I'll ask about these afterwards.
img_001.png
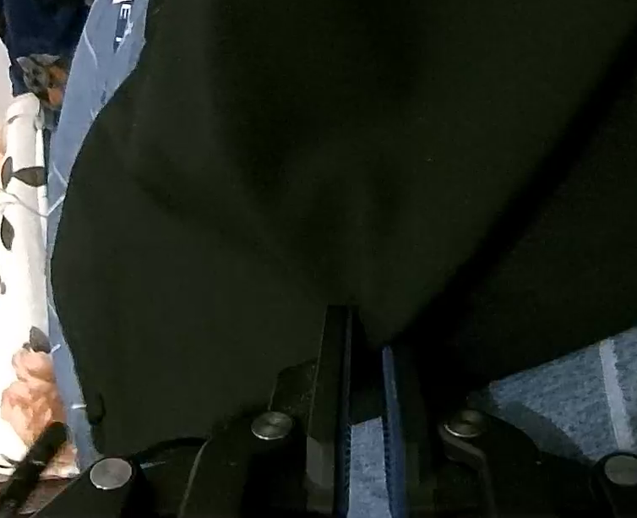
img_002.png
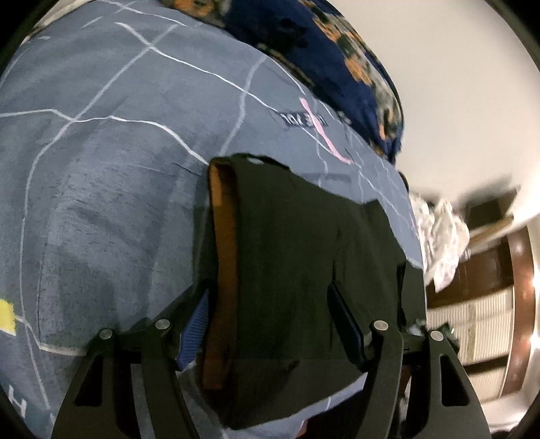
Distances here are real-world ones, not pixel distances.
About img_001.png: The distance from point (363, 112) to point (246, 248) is 0.064 m.
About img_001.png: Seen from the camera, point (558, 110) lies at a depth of 0.080 m.
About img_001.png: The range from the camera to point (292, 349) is 0.147 m.
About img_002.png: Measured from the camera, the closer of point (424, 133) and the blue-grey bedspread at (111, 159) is the blue-grey bedspread at (111, 159).
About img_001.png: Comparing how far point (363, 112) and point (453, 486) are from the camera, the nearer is point (453, 486).
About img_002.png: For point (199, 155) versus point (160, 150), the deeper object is point (199, 155).
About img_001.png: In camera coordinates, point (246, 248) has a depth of 0.161 m.
